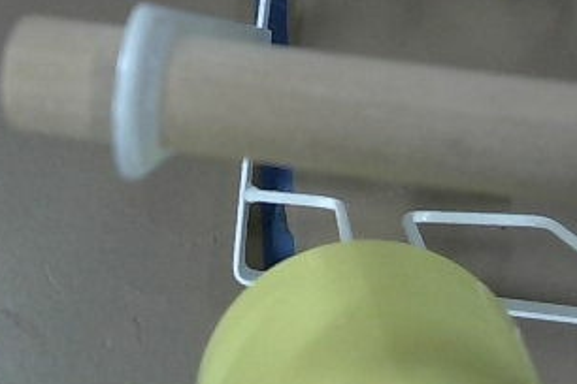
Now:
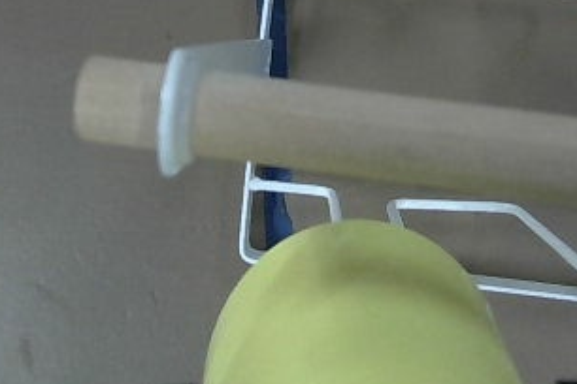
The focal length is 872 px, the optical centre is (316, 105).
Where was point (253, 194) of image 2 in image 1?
[249, 207]
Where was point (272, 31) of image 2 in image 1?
[271, 19]
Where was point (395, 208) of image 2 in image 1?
[411, 221]
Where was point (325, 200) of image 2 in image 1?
[332, 213]
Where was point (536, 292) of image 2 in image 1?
[572, 318]
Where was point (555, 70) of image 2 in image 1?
out of view
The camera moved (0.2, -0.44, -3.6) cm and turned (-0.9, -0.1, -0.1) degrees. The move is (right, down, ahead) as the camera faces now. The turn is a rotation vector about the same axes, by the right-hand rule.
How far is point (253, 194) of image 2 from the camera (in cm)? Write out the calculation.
Same point in image 1: (249, 207)
Lens distortion: small
With the camera's turn undone = (249, 207) rotated by (0.9, 0.1, 0.1) degrees = (250, 193)
Parallax in x = 250 - 253 = -3 px, too small to triangulate
Depth ≈ 30.7 cm
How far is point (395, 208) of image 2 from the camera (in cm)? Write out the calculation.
Same point in image 1: (411, 221)
Lens distortion: small
With the camera's turn undone = (411, 221) rotated by (0.9, 0.1, 0.1) degrees = (412, 207)
Parallax in x = 412 - 395 = 17 px
Pixels from centre = 412 - 316 = 96 px
Depth = (focal length · move right - pixels from centre · move ahead) / parallax = (872 · 0.2 - 96 · (-3.6)) / 17 = (174.4 - (-345.6)) / 17 = 520 / 17 = 30.6 cm
